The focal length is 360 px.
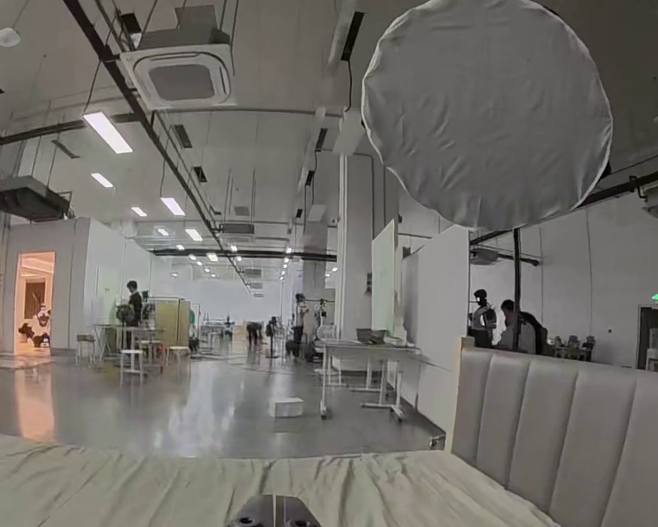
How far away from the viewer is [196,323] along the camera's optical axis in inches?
274.67

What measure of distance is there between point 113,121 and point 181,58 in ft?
5.938

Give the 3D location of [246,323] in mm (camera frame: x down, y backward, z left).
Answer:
(1223, -7105, 1692)

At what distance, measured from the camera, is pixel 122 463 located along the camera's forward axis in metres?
0.741

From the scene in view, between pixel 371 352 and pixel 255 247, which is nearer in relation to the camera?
pixel 371 352

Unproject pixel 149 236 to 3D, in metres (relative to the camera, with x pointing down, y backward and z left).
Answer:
(-0.754, -7.418, 4.017)

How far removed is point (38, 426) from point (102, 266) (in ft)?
17.398

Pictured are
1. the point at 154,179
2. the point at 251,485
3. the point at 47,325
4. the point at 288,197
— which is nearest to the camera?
the point at 251,485

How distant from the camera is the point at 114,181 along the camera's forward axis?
278.89 inches

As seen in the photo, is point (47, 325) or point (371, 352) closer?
point (371, 352)

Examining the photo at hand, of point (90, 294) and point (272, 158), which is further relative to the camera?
point (272, 158)

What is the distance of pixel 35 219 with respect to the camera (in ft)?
19.154

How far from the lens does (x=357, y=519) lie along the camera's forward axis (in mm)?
594

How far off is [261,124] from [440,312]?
17.429ft

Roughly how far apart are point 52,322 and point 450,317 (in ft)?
23.590

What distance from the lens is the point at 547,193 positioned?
1.063 meters

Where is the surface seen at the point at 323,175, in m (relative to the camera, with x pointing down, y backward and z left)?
(-1.875, -7.512, 0.080)

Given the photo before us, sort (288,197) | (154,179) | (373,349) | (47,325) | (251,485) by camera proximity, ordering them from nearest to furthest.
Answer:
1. (251,485)
2. (373,349)
3. (47,325)
4. (154,179)
5. (288,197)

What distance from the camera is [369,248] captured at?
6342mm

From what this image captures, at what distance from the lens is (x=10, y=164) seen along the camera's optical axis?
526.7 centimetres

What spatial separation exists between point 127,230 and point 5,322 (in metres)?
3.464

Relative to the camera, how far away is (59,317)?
571.5cm

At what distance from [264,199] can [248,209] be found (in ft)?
1.530
